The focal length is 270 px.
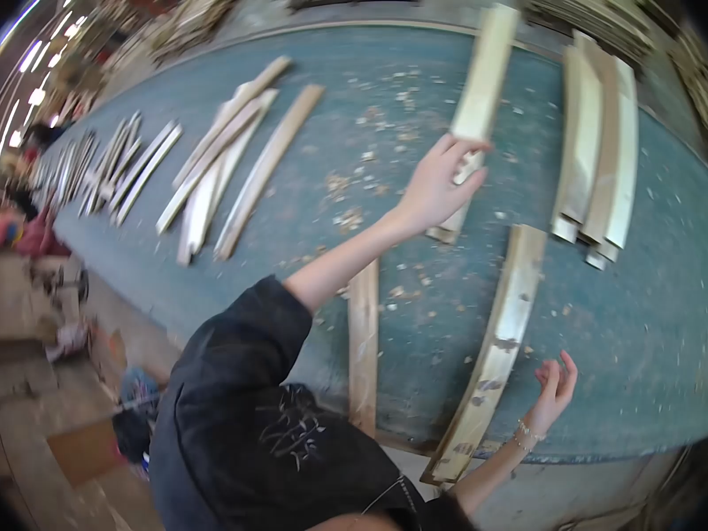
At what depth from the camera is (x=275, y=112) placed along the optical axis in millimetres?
509

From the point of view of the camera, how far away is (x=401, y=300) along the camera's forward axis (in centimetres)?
44.9

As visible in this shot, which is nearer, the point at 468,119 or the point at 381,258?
the point at 468,119

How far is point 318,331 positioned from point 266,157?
36.5 cm

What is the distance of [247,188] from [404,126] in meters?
0.337

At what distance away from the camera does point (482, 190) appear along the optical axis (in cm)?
41.3

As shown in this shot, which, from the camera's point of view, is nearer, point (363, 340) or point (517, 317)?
point (517, 317)

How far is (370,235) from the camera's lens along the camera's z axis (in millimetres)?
297

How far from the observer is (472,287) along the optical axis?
1.379ft

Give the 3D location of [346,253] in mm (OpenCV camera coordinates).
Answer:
(-9, -13, 302)

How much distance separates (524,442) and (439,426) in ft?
0.555

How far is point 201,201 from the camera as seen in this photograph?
54.4 centimetres

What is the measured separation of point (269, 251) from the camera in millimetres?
518

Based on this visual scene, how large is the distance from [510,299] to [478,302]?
0.077 meters

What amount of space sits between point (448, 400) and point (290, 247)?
1.326 feet

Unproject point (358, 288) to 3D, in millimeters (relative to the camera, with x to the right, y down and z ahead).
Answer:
(8, 38, 441)

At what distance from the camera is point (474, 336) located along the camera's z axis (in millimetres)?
418

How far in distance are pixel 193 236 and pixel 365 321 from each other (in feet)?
1.444

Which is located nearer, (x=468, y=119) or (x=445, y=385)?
(x=468, y=119)

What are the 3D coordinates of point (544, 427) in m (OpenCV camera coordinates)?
(0.253, 0.214, 0.245)

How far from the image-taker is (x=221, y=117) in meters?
0.527

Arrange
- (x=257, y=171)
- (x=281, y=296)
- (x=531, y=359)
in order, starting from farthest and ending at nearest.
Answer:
(x=257, y=171)
(x=531, y=359)
(x=281, y=296)

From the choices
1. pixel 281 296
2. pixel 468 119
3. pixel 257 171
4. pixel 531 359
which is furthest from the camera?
pixel 257 171
